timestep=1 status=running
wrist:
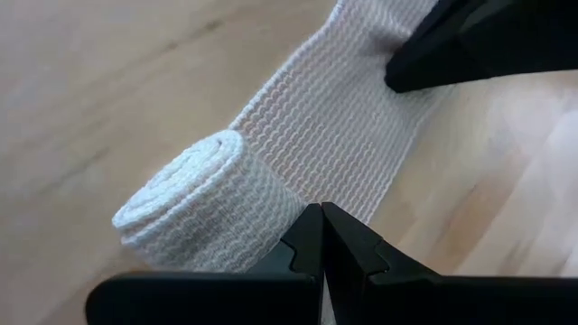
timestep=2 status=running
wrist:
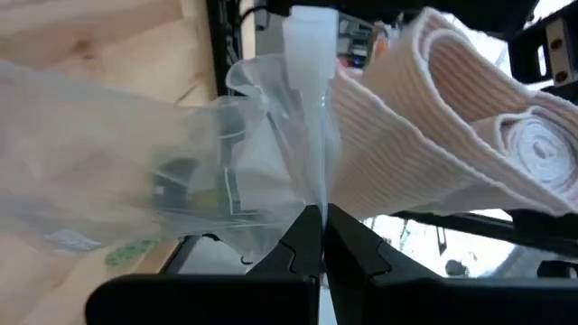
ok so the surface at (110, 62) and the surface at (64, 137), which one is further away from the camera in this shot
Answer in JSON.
{"estimate": "surface at (110, 62)"}
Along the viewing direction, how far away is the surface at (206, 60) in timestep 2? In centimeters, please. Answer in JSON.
{"estimate_cm": 44.2}
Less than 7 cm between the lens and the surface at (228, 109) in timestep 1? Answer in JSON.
{"estimate": false}
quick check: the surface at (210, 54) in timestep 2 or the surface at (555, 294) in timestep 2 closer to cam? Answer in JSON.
{"estimate": "surface at (555, 294) in timestep 2"}
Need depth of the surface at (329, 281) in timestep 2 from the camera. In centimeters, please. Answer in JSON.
{"estimate_cm": 8.9}
